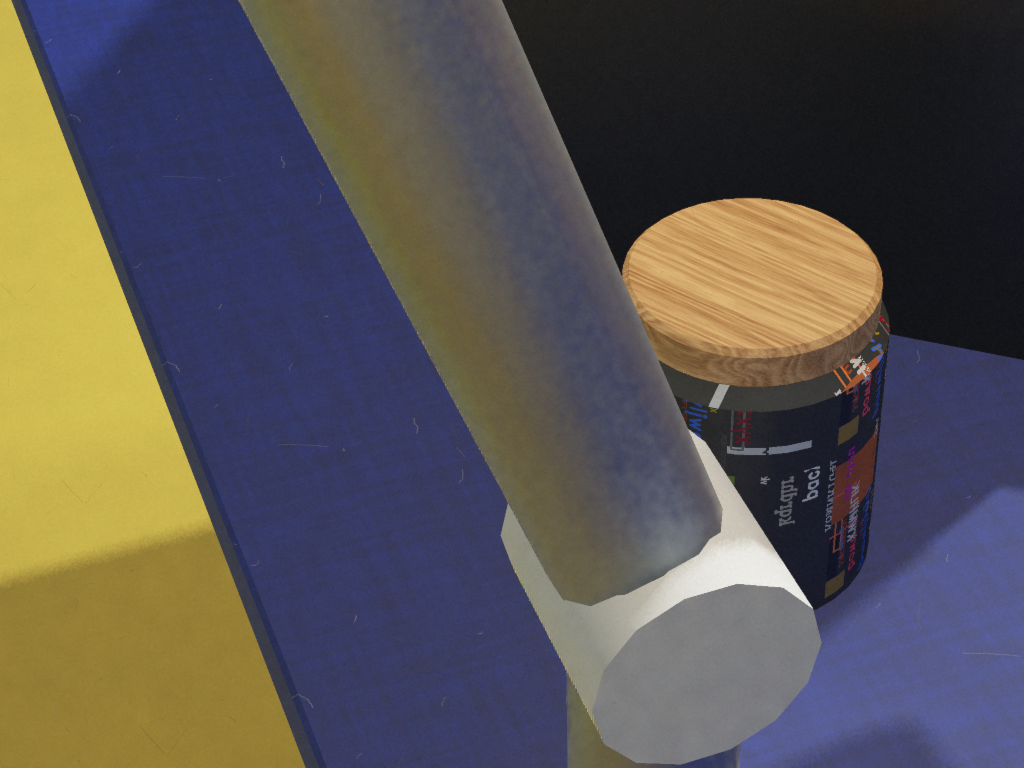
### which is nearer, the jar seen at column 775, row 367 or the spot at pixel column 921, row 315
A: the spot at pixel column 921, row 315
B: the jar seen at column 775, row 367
B

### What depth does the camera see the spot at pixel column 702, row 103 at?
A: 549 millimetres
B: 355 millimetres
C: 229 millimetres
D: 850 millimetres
D

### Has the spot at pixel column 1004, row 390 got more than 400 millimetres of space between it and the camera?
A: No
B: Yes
B

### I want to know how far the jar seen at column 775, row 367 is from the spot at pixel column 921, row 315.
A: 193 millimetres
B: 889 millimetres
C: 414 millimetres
A

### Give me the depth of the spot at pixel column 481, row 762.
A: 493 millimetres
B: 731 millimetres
B

